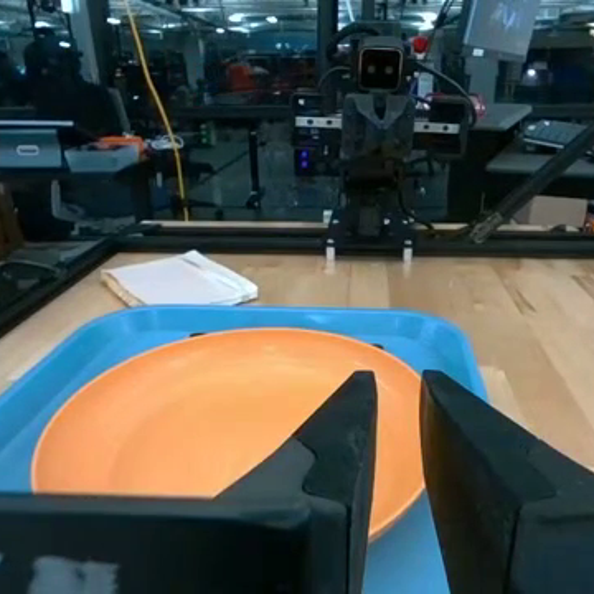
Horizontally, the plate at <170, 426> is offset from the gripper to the left.
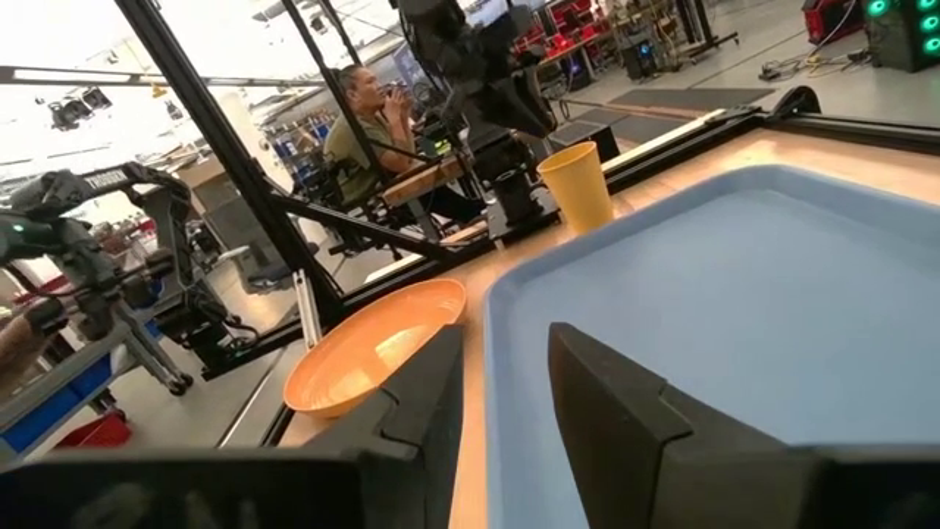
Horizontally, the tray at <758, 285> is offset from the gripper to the right.
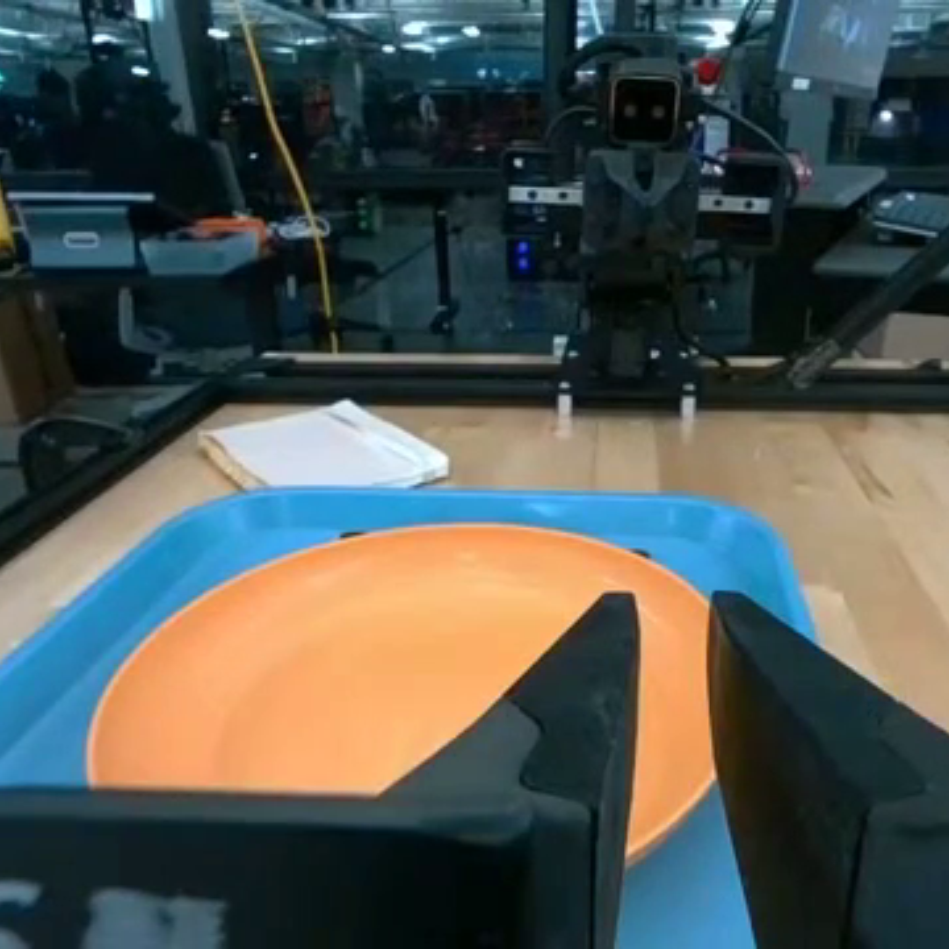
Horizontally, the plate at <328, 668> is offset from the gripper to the left.
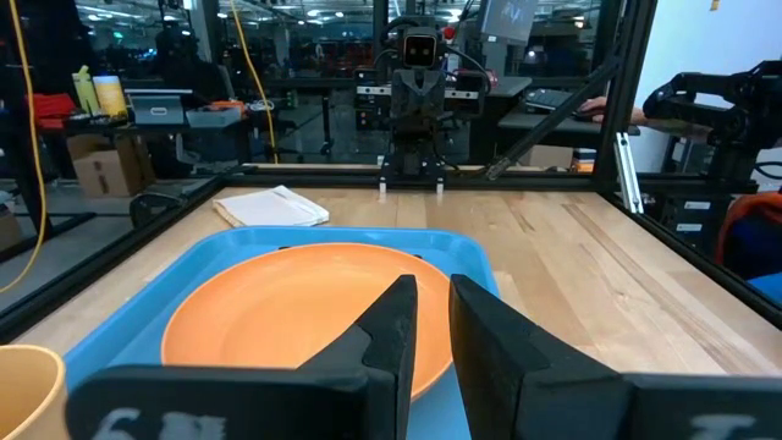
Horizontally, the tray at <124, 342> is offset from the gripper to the left.
